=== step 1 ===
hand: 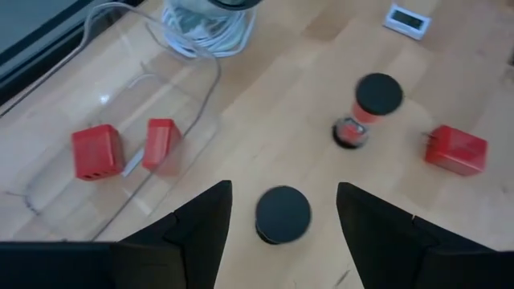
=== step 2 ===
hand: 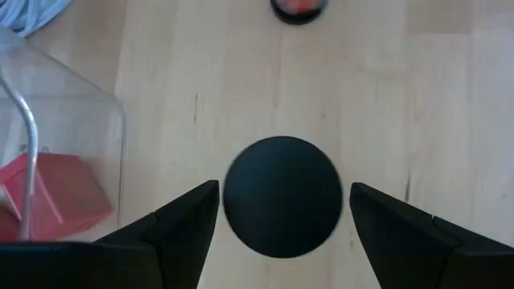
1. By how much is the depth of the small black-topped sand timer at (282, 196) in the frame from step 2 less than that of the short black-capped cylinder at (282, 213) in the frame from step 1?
115 mm
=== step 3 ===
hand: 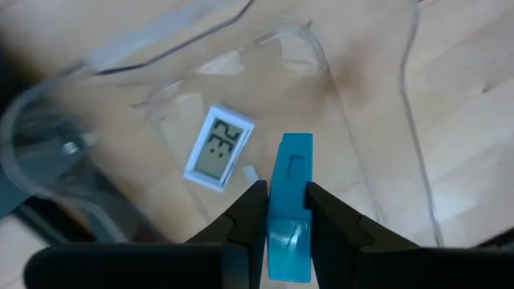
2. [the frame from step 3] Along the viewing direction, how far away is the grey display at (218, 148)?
201 mm
